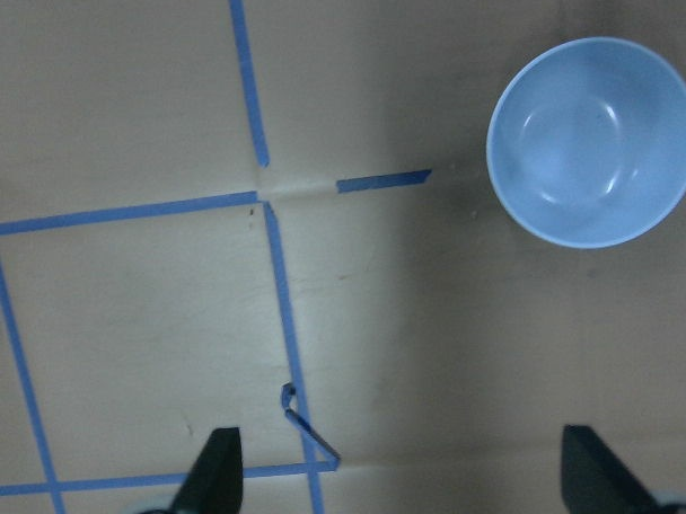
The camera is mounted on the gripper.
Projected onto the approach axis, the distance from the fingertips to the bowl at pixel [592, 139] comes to 9.4 in.
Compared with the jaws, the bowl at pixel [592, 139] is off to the right.
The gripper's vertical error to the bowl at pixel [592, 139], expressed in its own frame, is 4.4 in up.
